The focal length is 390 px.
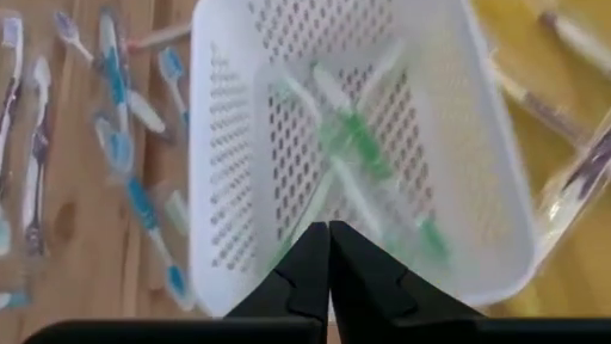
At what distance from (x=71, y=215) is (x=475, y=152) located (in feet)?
0.939

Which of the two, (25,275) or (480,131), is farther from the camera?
(25,275)

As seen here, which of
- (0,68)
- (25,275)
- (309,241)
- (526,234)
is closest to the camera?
(309,241)

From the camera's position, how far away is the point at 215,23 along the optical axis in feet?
0.764

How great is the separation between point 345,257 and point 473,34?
0.154m

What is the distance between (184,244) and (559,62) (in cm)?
28.4

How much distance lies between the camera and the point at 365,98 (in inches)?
10.31

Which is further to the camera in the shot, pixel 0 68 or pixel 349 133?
pixel 0 68

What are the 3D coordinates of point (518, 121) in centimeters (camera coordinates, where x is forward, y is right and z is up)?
(25.5, 13.9, 3.3)

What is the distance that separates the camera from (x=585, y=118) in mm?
248

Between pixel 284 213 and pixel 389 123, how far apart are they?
0.310ft

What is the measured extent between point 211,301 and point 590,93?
0.867 feet

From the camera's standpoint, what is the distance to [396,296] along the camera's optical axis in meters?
0.064

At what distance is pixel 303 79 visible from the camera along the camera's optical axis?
0.930 feet

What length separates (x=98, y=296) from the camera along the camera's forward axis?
10.49 inches

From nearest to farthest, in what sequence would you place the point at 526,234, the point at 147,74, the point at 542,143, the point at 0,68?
the point at 526,234 → the point at 542,143 → the point at 147,74 → the point at 0,68

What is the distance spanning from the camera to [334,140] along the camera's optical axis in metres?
0.236

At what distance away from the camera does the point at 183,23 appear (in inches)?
13.24

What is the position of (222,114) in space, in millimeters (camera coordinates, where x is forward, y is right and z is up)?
(230, -50, 35)

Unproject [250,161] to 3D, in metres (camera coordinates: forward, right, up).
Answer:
(0.262, -0.038, 0.007)

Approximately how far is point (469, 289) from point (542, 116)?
0.153m

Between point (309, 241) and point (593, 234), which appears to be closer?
point (309, 241)

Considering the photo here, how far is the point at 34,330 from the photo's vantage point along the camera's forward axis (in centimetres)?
26.6
